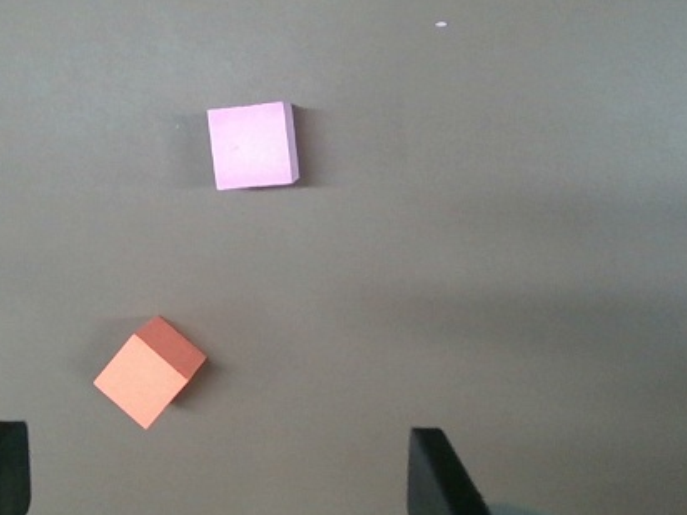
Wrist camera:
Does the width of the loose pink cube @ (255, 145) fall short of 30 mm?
no
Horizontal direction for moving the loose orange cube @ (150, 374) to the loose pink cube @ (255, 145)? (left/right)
right
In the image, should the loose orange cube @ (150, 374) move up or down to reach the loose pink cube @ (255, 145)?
up
